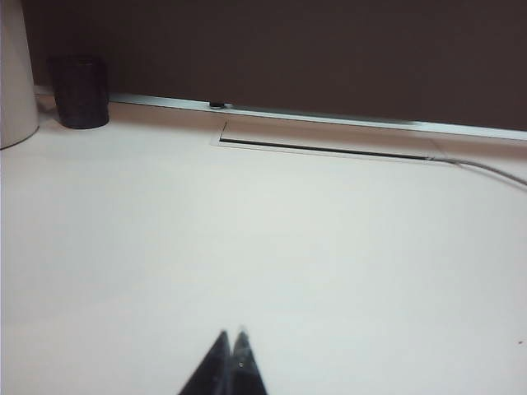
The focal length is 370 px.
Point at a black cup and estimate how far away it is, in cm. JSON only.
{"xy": [81, 91], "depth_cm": 57.5}
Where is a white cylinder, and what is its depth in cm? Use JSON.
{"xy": [15, 74], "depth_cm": 50.0}
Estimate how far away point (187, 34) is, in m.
0.635
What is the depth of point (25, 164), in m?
0.490
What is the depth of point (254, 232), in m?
0.403
